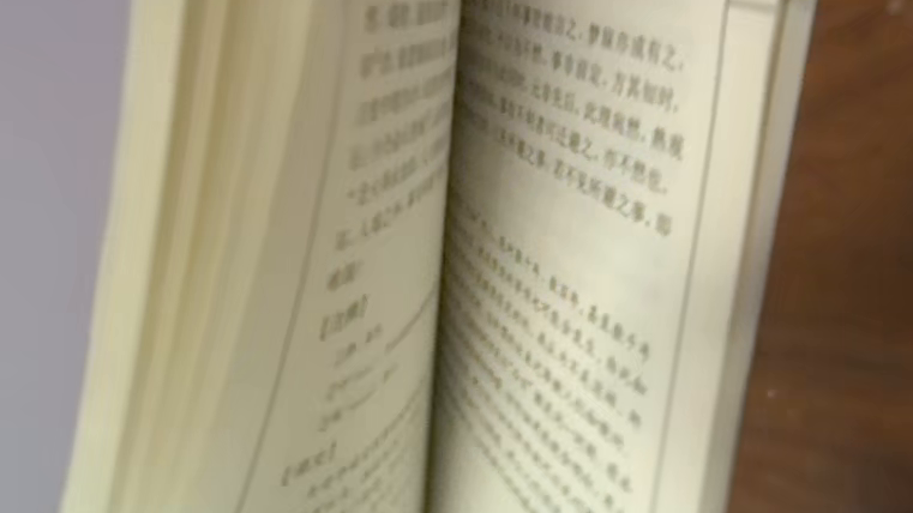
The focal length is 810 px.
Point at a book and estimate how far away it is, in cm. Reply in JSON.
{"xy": [503, 358], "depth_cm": 18.2}
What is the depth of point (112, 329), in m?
0.12
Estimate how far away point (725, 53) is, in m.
0.11
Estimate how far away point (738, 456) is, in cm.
11.7
